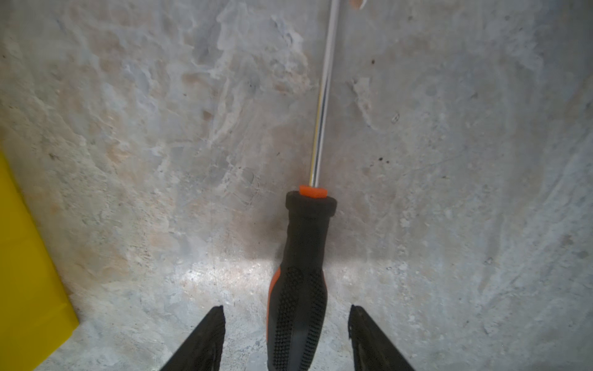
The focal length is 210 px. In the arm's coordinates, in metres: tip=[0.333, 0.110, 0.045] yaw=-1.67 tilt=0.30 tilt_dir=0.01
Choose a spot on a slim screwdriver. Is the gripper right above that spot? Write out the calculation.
Slim screwdriver: pixel (301, 289)
Going straight down, the gripper lands at: (291, 308)
Gap right in the image ≈ 0.004 m
Gap up in the image ≈ 0.007 m
Image right, in the arm's axes = (cos(yaw), sin(yaw)) = (cos(-1.67), sin(-1.67)) = (-0.099, -0.995)
Image up, in the arm's axes = (-sin(yaw), cos(yaw)) = (0.995, -0.099)
Move = gap right × image right + gap up × image up = 0.004 × (-0.099, -0.995) + 0.007 × (0.995, -0.099) = (0.007, -0.005) m
Target = tip + move = (0.333, 0.110) + (0.007, -0.005) = (0.340, 0.105) m
Distance to move = √(0.007² + (-0.005)²) = 0.009 m
Lined up (within 0.02 m)? 0.009 < 0.02, so yes
